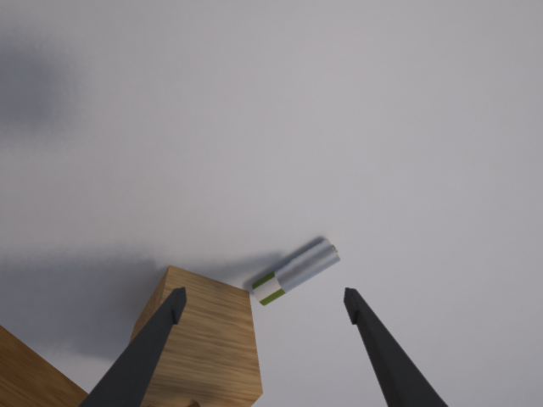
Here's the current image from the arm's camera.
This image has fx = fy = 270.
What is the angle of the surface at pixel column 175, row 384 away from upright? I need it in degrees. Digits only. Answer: 90
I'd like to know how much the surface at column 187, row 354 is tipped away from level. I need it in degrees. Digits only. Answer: 90
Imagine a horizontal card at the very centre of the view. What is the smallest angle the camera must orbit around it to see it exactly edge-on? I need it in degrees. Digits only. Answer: 61
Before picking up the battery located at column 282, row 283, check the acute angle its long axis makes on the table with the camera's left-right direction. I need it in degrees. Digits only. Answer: 32
